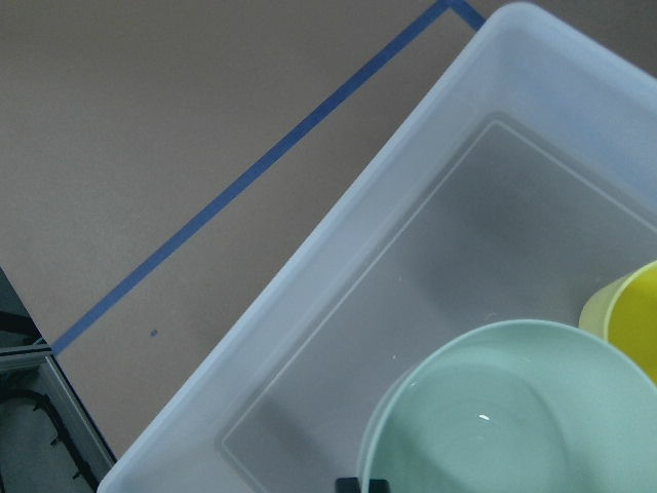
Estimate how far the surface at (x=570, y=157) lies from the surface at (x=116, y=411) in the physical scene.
13.9in
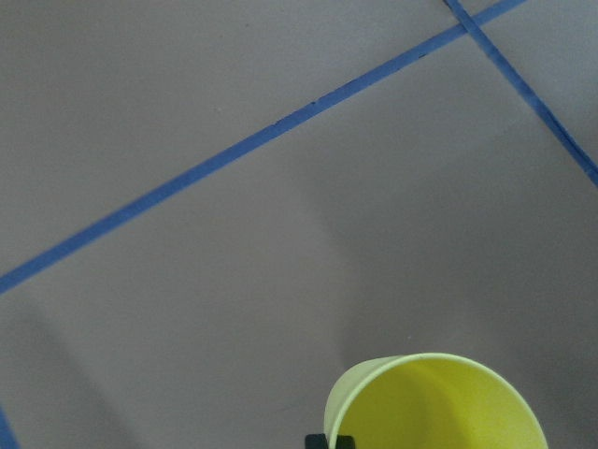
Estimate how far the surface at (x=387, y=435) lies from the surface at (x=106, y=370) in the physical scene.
6.4in
